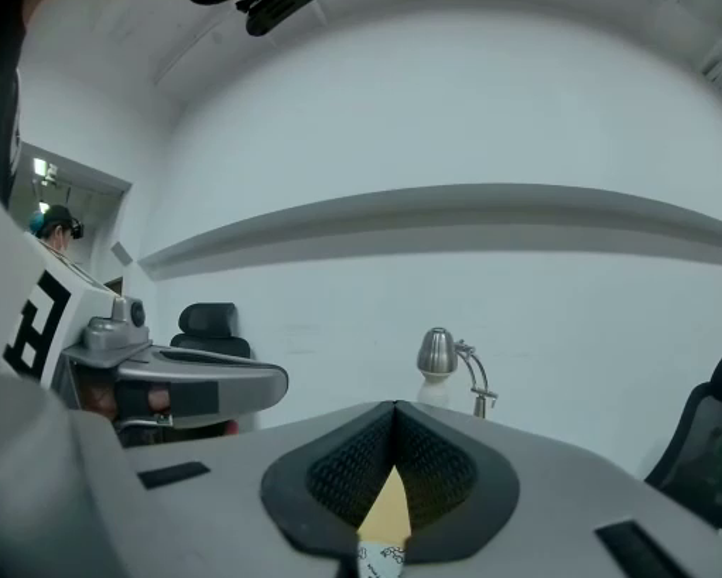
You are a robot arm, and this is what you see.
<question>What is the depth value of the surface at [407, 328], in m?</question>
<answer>0.688 metres</answer>
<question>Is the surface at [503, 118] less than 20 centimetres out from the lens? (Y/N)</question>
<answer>N</answer>
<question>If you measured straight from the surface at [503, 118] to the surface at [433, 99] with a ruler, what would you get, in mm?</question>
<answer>254 millimetres</answer>
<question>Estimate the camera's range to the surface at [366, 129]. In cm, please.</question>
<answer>65.3 centimetres</answer>
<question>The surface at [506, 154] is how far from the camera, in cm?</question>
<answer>48.0 centimetres</answer>
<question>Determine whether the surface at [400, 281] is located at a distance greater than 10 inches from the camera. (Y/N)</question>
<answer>Y</answer>
